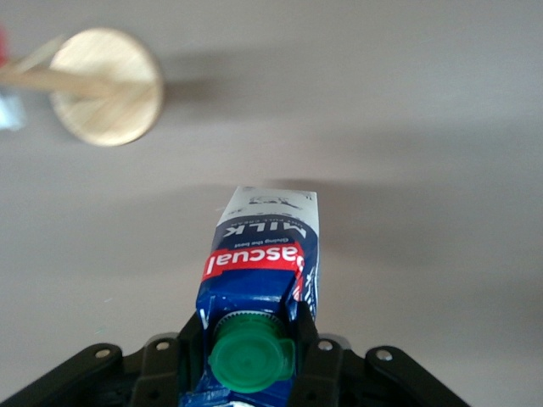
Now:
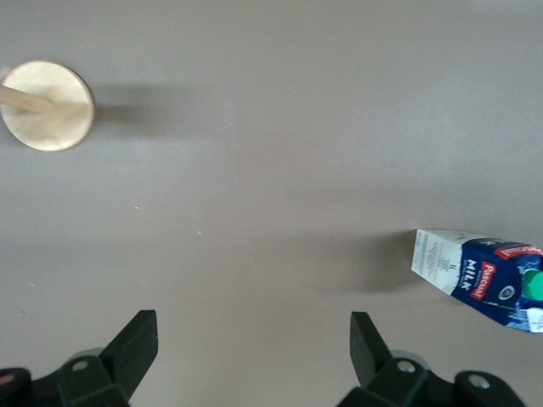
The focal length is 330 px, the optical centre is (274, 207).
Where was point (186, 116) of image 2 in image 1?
[278, 88]
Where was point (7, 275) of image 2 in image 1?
[80, 290]
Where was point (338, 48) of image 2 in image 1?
out of view
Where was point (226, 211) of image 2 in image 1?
[331, 210]
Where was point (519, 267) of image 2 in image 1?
out of view
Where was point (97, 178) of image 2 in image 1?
[170, 175]
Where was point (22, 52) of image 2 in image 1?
[70, 20]
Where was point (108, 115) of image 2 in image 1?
[178, 94]
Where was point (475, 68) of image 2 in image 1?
out of view
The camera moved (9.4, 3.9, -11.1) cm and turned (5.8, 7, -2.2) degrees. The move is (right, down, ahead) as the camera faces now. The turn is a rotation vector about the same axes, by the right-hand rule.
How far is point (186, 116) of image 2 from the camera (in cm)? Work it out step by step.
Same point in image 1: (278, 88)
Lens distortion: small
Corrected for the turn = (278, 88) rotated by (-5.8, -7, 2.2) degrees = (242, 124)
Disparity in x = 242 - 186 = 56 px
Pixels from centre = 242 - 274 = -32 px
Depth = (focal length × move right - pixels from centre × move ahead) / disparity = (330 × 9.4 - (-32) × (-11.1)) / 56 = (3102 - 355.2) / 56 = 2746.8 / 56 = 49.1 cm
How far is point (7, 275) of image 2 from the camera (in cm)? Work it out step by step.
Same point in image 1: (80, 290)
Lens distortion: small
Corrected for the turn = (80, 290) rotated by (-5.8, -7, 2.2) degrees = (9, 326)
Disparity in y = 326 - 275 = 51 px
Pixels from centre = 326 - 207 = 119 px
Depth = (focal length × move down - pixels from centre × move ahead) / disparity = (330 × 3.9 - 119 × (-11.1)) / 51 = (1287 - (-1320.9)) / 51 = 2607.9 / 51 = 51.1 cm
